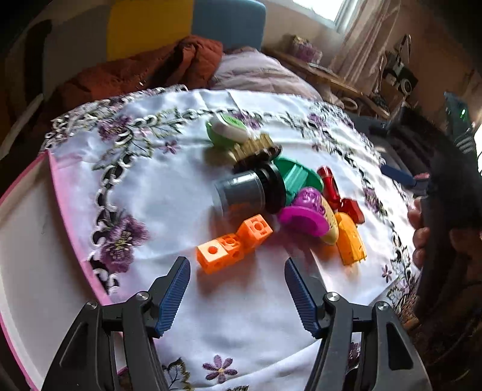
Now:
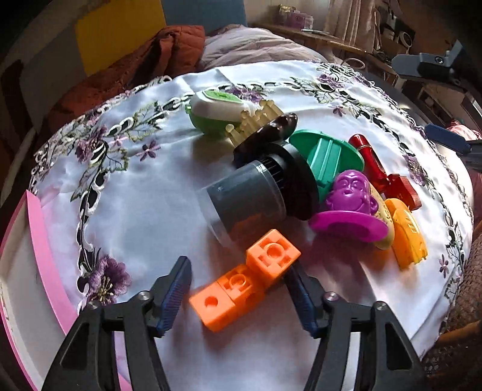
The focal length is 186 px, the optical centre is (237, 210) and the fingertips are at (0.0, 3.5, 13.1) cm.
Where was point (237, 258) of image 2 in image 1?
[228, 230]
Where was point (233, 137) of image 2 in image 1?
[238, 153]
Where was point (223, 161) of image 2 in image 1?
[225, 167]
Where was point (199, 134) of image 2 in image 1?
[210, 144]
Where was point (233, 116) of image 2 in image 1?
[239, 138]
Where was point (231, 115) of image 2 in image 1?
[238, 137]
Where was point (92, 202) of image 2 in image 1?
[118, 175]
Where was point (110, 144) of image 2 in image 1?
[135, 133]
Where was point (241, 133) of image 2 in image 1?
[243, 151]
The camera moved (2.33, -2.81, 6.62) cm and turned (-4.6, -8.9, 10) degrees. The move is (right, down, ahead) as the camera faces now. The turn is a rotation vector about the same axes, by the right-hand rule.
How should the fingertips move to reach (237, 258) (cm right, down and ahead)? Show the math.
In image 1: (228, 230)
Lens distortion: small
With the camera's turn undone = (228, 230) rotated by (4.6, 8.9, -10) degrees = (259, 214)
Parallax in y = 214 - 258 = -44 px
Pixels from centre = 214 - 210 = 4 px
Depth = (focal length * move down - pixels from centre * move ahead) / parallax = (186 * (-2.81) - 4 * 6.62) / (-44) = (-522.66 - 26.48) / (-44) = -549.14 / (-44) = 12.5 cm
Right of the camera = (x - centre x) * depth / focal length = (237 - 237) * 12.5 / 186 = 0.0 cm
Down from the camera = (y - centre y) * depth / focal length = (258 - 210) * 12.5 / 186 = 3.2 cm
From the fingertips = (right, down, depth) - fingertips = (0.0, 3.2, 12.5) - (0.0, 3.5, 13.1) = (0.0, -0.3, -0.6) cm
Between the fingers? yes
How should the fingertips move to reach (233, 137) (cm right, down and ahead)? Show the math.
In image 1: (238, 153)
Lens distortion: small
With the camera's turn undone = (238, 153) rotated by (4.6, 8.9, -10) degrees = (256, 134)
Parallax in x = 256 - 233 = 23 px
Pixels from centre = 256 - 237 = 19 px
Depth = (focal length * move right - pixels from centre * move ahead) / parallax = (186 * 2.33 - 19 * 6.62) / 23 = (433.38 - 125.78) / 23 = 307.6 / 23 = 13.4 cm
Right of the camera ~ -0.2 cm
Down from the camera ~ -5.5 cm
From the fingertips = (right, down, depth) - fingertips = (-0.2, -5.5, 13.4) - (0.0, 3.5, 13.1) = (-0.2, -9.0, 0.3) cm
Between the fingers? no
